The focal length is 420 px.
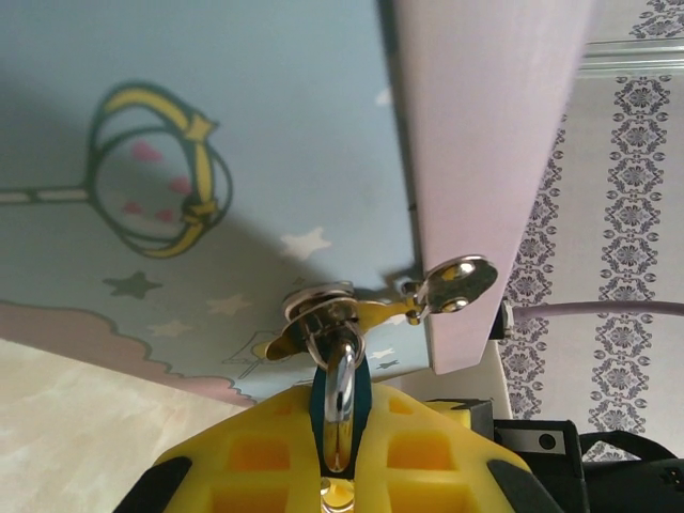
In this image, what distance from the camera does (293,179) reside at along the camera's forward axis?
45 mm

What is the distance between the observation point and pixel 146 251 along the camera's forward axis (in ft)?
0.17

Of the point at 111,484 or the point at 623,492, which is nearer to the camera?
the point at 111,484

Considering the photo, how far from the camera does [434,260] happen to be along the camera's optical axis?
6.6 centimetres

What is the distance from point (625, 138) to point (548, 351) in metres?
0.34

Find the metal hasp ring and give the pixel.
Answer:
[322, 305]

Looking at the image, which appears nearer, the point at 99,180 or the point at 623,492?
the point at 99,180

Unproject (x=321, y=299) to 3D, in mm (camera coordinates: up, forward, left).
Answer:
(-7, 71, 2)

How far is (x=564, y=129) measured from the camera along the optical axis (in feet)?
2.15

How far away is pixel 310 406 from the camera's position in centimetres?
8.0

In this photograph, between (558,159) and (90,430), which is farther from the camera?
(558,159)

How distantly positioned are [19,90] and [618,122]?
0.78 metres

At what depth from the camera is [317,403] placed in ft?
0.25

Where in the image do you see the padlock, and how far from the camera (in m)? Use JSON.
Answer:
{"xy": [363, 390], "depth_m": 0.079}

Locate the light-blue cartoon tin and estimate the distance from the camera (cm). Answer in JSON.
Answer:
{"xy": [215, 107], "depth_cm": 3.6}

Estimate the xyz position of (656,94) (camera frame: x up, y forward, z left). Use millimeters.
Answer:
(247, 621, -481)

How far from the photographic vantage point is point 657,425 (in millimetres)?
584

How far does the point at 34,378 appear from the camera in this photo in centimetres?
11.9

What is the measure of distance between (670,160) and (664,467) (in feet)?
1.92

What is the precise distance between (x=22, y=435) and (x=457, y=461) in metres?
0.12
